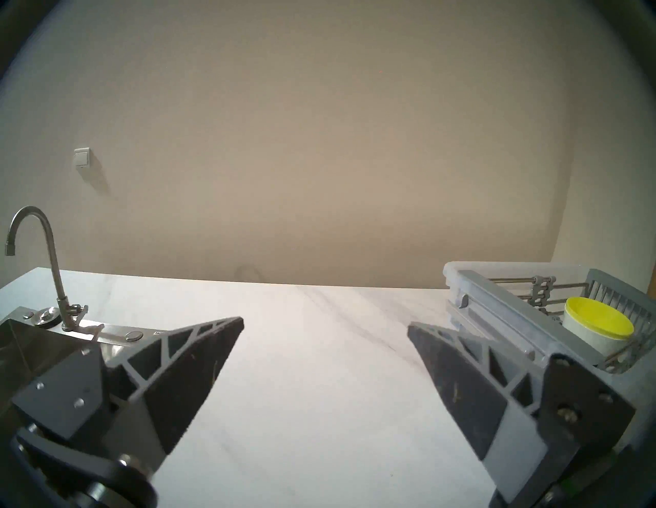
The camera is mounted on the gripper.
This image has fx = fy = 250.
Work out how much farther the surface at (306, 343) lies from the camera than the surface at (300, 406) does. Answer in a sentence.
Compared with the surface at (300, 406), the surface at (306, 343) is farther from the lens by 154 millimeters.
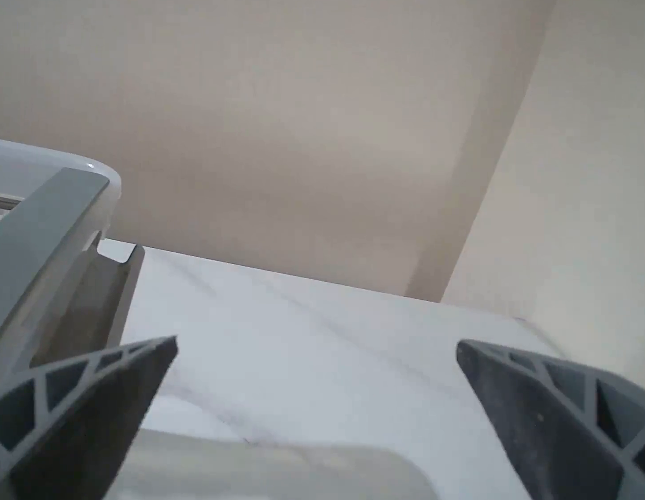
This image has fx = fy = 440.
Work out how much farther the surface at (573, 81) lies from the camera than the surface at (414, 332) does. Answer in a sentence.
Compared with the surface at (414, 332), the surface at (573, 81) is farther from the lens by 132 millimeters.
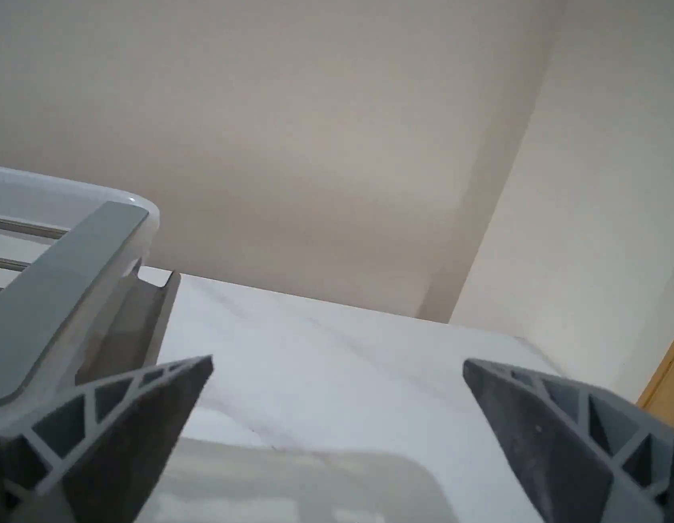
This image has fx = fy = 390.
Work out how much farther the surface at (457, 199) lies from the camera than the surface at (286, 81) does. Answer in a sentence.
Compared with the surface at (286, 81), the surface at (457, 199) is farther from the lens by 188 millimeters.
